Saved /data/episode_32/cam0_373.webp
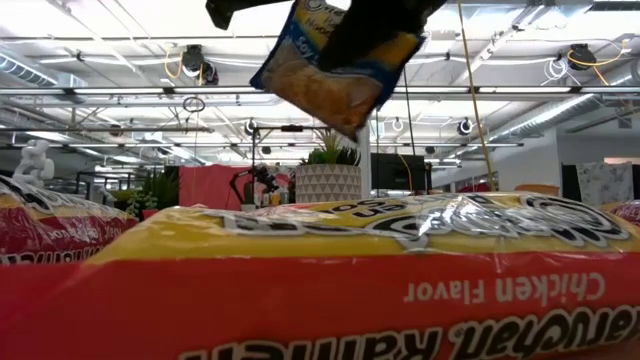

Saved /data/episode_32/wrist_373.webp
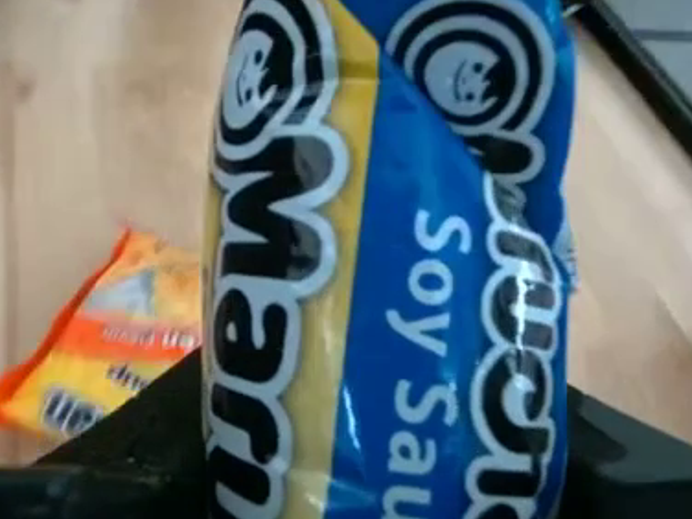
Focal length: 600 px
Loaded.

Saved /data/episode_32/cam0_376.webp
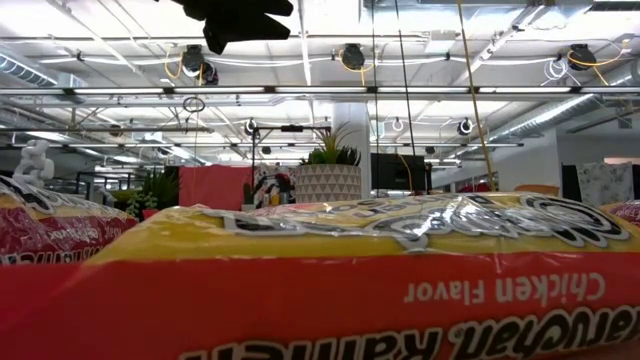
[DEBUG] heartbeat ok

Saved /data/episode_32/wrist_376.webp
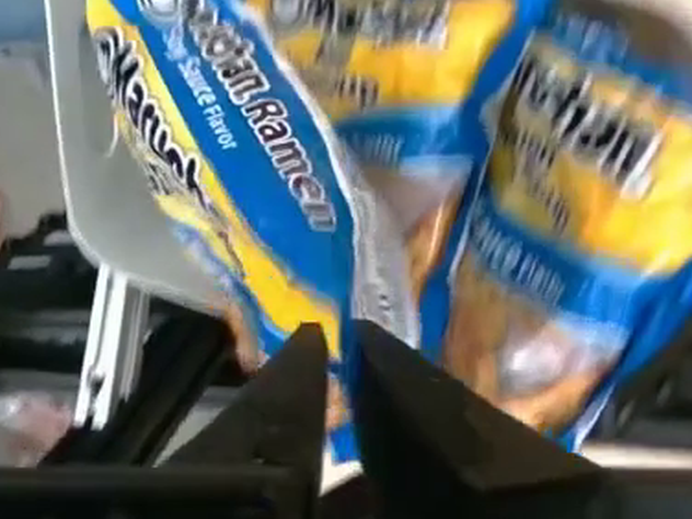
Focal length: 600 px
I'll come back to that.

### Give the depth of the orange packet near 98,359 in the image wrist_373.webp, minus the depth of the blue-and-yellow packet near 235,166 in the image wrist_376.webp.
3.9 inches.

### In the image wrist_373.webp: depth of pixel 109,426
2.5 inches.

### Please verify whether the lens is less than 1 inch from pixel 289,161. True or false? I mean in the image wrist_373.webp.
False.

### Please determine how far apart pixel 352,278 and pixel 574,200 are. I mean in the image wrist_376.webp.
2.2 inches.

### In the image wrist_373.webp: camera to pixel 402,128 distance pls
2.5 inches.

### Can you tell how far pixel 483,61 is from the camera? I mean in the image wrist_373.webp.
2.6 inches.

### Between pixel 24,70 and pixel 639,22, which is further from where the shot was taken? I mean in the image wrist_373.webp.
Pixel 639,22.

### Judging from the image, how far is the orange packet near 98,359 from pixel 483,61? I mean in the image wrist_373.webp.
8.6 inches.

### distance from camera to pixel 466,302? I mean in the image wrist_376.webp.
7.1 inches.

